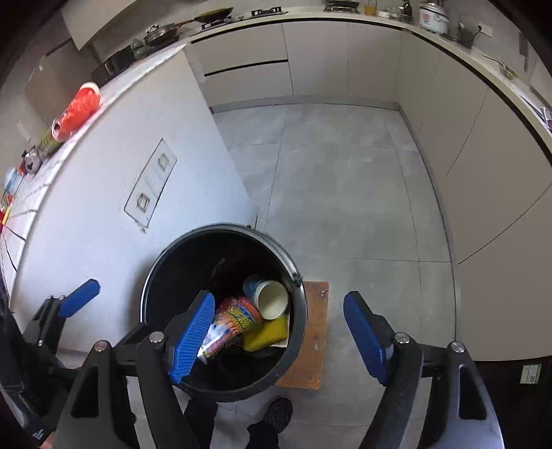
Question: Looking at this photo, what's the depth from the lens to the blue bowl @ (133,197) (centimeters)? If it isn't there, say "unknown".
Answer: unknown

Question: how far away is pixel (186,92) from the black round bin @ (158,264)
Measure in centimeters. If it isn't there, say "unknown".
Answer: approximately 44.2 cm

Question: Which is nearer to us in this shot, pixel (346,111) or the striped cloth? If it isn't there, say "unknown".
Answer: unknown

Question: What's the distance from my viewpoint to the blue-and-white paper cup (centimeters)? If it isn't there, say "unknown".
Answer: approximately 37.1 cm

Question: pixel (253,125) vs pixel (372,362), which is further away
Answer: pixel (253,125)

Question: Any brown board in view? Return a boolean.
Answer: true

